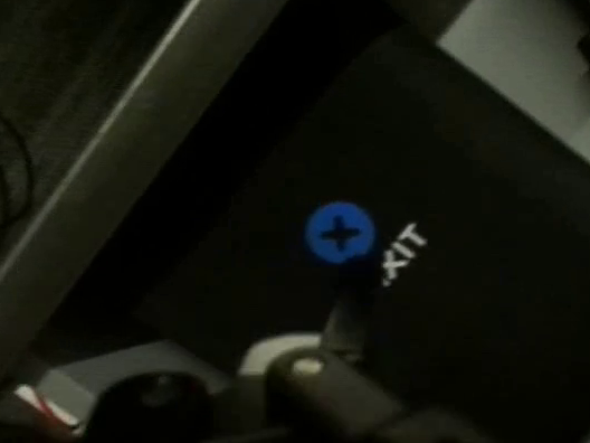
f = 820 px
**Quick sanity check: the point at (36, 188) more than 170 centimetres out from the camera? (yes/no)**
No

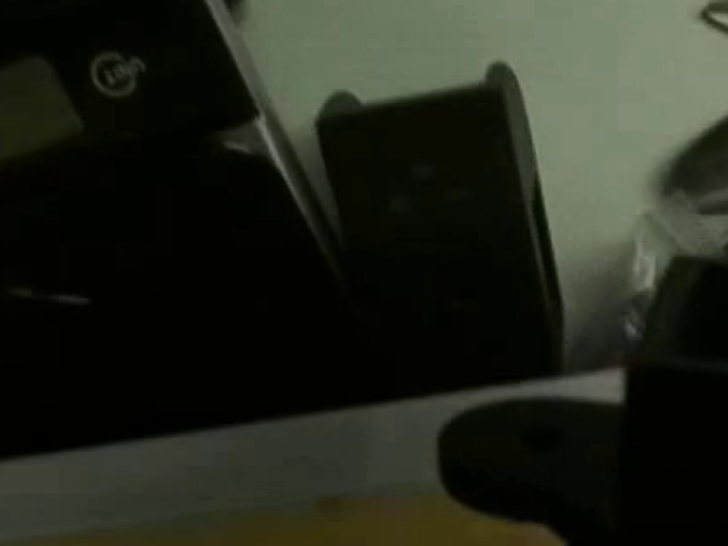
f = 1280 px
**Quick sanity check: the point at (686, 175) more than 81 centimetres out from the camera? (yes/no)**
No

